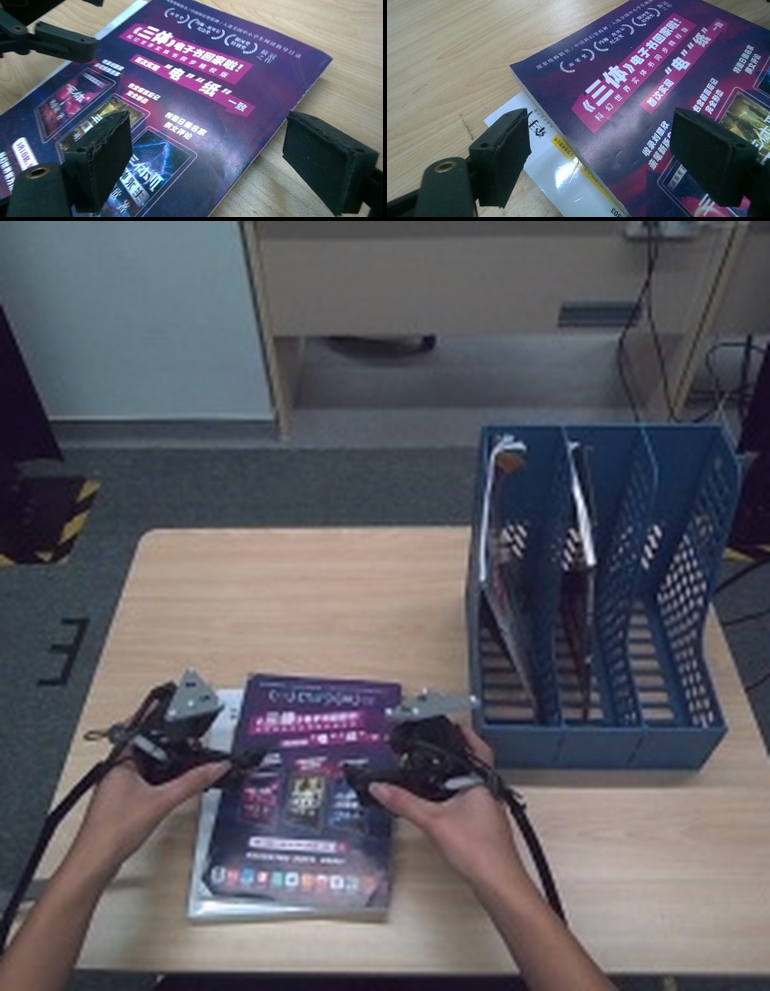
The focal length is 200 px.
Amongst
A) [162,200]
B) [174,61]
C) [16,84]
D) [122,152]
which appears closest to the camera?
[122,152]

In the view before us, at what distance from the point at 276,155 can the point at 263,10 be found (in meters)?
0.168

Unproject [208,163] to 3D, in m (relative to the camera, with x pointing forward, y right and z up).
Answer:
(0.116, 0.011, -0.033)

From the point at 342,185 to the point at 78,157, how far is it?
0.085 metres

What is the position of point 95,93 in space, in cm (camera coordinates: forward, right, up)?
(16.3, -7.9, 1.2)

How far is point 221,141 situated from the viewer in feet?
0.399

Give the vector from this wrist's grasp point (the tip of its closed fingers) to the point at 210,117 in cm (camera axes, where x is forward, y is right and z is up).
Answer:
(1.9, 0.5, 0.1)

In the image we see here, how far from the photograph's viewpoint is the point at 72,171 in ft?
0.202

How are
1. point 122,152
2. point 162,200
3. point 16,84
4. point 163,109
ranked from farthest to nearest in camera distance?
point 16,84 > point 163,109 > point 162,200 > point 122,152

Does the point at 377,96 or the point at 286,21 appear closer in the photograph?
the point at 377,96

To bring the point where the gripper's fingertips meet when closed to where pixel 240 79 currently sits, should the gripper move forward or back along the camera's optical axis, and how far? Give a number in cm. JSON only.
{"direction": "forward", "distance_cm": 2.9}

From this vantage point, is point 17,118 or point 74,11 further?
point 74,11

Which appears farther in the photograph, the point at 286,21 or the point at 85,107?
the point at 286,21

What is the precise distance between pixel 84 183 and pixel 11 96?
248 millimetres

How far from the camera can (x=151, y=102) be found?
0.146 meters

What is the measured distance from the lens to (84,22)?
0.285 metres

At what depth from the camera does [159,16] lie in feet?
0.651

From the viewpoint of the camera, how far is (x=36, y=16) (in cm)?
16.9

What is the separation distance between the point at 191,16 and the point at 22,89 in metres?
0.219

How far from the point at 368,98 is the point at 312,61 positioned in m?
0.054

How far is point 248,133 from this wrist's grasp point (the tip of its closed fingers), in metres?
0.030

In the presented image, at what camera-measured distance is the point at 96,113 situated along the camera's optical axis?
151 millimetres

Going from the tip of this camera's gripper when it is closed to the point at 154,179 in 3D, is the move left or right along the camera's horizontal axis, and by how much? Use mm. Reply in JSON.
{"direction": "left", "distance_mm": 30}

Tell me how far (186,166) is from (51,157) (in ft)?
0.322

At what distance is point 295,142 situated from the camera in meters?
0.087

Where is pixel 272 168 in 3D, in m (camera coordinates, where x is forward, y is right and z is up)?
(0.135, 0.056, -0.042)

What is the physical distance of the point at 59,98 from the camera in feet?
0.552
